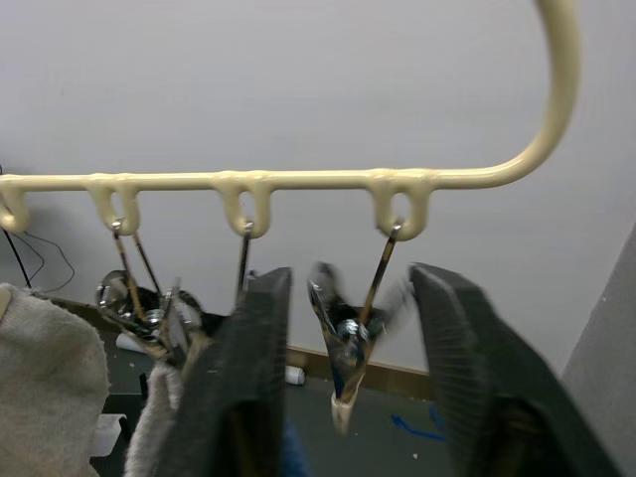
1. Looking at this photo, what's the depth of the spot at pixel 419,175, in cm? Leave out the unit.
14.9
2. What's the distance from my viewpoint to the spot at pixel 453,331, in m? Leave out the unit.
0.077
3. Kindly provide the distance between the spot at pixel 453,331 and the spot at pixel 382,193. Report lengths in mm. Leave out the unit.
85
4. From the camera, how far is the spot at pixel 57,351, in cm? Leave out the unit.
17.2
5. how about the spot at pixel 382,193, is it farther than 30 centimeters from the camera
no
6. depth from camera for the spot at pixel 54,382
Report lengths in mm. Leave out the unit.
174
